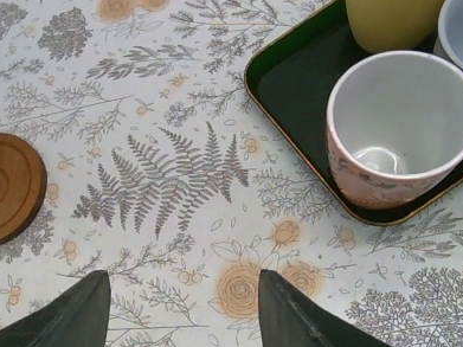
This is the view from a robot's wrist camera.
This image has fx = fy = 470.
### To get to the cup in this view, which way must the tray located at (290, 75) slide, left or right?
right

### With a forward move of 0.17m, do the fingertips end up beyond where they'd be level with the tray located at (290, 75)? (Y/N)
N

### Is a 0.3m forward movement of the gripper going to overshoot the cup with the fingertips? (Y/N)
Y

